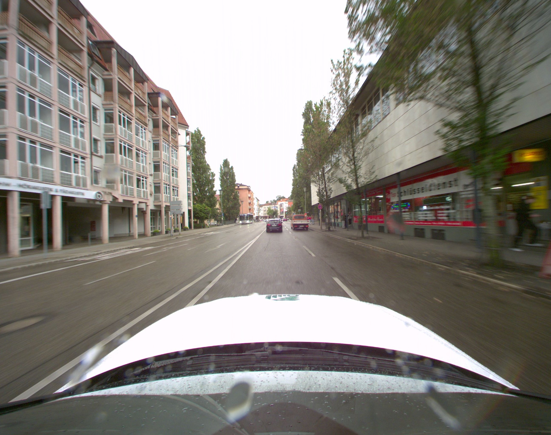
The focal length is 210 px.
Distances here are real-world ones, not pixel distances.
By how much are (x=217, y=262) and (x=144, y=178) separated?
20.9m

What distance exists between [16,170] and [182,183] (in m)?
24.5

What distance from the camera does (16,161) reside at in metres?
11.5

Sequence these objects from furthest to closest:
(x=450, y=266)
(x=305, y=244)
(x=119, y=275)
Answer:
(x=305, y=244)
(x=119, y=275)
(x=450, y=266)

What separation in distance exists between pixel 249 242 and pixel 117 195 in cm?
1431

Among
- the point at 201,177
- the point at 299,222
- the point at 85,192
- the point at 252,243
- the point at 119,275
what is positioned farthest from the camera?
the point at 201,177

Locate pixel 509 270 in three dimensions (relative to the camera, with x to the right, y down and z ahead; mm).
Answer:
(5546, 1298, 4974)

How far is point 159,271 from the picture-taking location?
6.64 meters

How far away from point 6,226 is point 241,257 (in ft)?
57.0

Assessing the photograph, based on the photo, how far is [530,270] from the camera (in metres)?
4.79

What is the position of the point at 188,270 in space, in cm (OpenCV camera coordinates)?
(-291, 171, 660)

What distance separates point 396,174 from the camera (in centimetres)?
1178

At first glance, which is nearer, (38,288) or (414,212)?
(38,288)

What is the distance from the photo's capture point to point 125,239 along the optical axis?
21762 mm

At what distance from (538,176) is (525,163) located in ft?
2.93

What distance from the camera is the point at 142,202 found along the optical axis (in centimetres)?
2257

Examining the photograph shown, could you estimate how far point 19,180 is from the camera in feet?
38.1

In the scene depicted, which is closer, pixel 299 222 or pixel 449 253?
pixel 449 253

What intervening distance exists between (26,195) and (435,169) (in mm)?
24252

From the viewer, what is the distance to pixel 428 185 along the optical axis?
451 inches

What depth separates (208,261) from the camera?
771 centimetres

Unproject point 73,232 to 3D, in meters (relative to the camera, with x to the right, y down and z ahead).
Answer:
(-22.15, 1.69, 22.15)

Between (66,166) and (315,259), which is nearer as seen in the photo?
(315,259)
